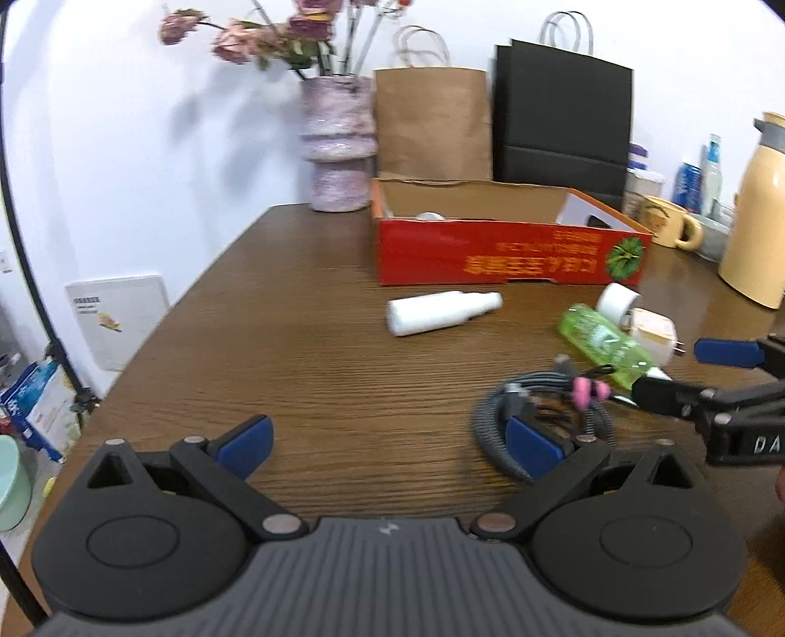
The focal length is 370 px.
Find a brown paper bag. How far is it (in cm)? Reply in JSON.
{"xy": [432, 122], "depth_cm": 57.0}
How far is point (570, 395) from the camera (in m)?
0.218
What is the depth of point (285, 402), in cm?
23.5
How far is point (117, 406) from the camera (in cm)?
22.0
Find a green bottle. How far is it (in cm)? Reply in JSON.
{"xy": [606, 343], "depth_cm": 24.1}
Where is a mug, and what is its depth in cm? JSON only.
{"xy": [667, 220], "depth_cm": 51.1}
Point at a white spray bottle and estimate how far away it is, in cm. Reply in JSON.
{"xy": [441, 313], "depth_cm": 29.1}
